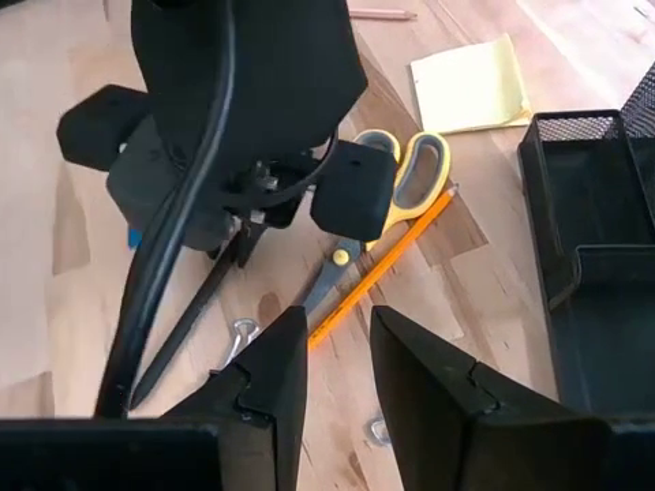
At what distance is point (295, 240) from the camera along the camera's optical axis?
310 mm

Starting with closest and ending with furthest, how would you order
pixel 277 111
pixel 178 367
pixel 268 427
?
pixel 268 427
pixel 277 111
pixel 178 367

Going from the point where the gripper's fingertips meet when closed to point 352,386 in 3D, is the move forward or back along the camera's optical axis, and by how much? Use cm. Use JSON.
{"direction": "forward", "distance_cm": 15.7}

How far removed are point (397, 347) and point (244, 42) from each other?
3.97 inches

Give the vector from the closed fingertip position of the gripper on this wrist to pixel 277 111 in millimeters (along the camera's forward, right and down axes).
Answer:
(41, -22, -65)

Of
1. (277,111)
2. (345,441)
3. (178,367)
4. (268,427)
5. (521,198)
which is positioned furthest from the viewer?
(521,198)

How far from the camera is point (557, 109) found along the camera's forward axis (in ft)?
1.109

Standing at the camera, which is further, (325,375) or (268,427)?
(325,375)

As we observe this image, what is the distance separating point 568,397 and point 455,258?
101mm

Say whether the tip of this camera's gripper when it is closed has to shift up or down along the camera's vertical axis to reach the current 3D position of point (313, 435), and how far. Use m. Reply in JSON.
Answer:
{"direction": "down", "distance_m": 0.092}

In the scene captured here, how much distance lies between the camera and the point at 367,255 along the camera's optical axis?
0.301 metres

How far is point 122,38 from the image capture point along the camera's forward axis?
0.419m

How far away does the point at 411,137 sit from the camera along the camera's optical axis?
339mm

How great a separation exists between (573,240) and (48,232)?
0.377m

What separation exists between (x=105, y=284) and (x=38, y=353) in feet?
0.207

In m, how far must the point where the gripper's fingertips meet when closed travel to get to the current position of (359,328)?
0.176

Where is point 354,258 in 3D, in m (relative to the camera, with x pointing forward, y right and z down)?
(0.298, 0.017, 0.009)

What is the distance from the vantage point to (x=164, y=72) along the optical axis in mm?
143

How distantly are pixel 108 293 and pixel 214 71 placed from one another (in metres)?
0.227

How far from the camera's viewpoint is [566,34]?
0.367 metres

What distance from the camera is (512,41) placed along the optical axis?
37.0 centimetres

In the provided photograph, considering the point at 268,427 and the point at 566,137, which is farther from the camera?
the point at 566,137

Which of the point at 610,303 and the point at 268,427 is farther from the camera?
the point at 610,303

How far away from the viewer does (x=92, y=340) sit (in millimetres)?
291

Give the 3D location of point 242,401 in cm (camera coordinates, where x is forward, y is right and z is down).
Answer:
(6.1, -1.2, 2.2)

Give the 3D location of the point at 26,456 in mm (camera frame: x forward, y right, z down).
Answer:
(33, -24, 17)

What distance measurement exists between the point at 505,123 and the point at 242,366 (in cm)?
31.7
